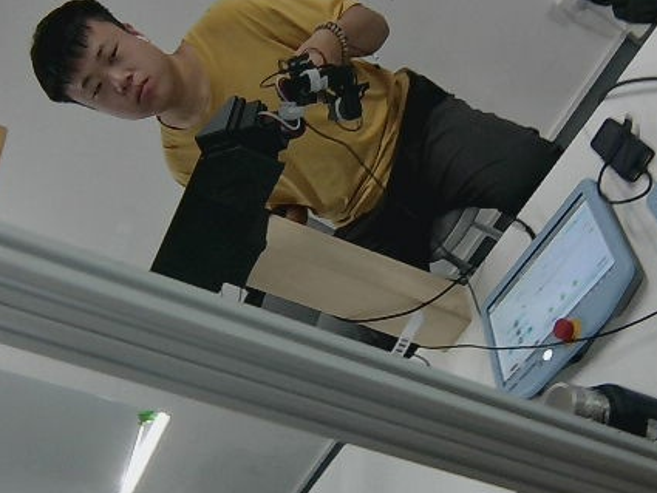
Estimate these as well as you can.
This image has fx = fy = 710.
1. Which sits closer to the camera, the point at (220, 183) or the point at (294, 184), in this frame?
the point at (220, 183)
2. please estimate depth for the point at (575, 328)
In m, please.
about 0.92 meters
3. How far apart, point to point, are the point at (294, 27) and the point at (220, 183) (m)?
about 0.53 meters
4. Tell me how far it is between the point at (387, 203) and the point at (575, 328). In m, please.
about 0.71 meters
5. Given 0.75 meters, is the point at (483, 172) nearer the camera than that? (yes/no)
no
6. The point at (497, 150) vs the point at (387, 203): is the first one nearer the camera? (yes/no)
yes
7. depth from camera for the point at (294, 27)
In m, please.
about 1.48 meters
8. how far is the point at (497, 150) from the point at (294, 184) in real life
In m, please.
about 0.49 meters
